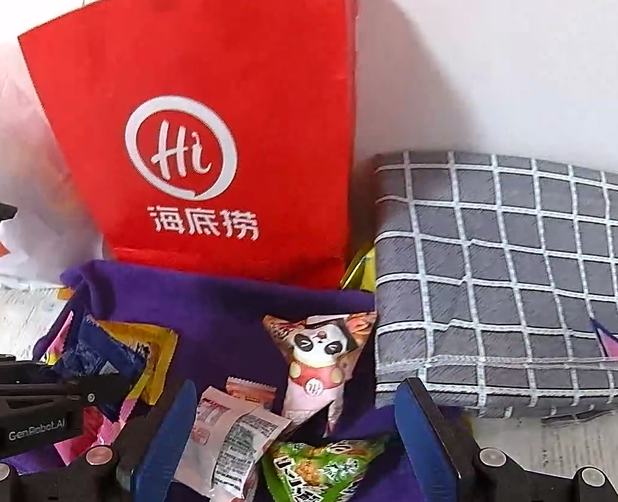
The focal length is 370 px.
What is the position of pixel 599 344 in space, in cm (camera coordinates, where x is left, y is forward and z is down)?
(-24.2, 23.0, 6.9)

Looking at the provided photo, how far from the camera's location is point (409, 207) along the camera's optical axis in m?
0.307

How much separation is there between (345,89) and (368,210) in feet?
0.527

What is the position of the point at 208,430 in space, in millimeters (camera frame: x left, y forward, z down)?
(63, 207, 112)

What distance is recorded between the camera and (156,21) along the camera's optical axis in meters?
0.170

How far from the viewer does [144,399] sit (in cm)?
25.2

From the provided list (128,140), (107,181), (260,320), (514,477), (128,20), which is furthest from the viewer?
(260,320)

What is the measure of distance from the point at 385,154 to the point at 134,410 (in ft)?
1.028

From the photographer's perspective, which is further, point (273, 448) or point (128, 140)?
point (128, 140)

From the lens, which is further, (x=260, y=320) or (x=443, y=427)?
(x=260, y=320)

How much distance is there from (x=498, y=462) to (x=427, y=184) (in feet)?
0.918

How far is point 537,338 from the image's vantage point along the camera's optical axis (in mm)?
234

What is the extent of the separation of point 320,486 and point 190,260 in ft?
0.701

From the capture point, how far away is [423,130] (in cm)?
32.0

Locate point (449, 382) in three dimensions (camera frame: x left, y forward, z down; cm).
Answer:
(-9.2, 21.7, 8.3)

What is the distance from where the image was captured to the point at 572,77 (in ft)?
0.802

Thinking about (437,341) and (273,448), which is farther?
(437,341)

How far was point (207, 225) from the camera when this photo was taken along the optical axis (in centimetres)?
28.1

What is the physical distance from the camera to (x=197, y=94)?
20.3 centimetres

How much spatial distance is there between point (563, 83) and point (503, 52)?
0.217 ft

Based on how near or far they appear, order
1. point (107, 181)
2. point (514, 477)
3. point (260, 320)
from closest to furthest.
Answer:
point (514, 477), point (107, 181), point (260, 320)

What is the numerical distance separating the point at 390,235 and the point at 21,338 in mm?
386

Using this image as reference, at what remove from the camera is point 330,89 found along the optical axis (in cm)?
19.6
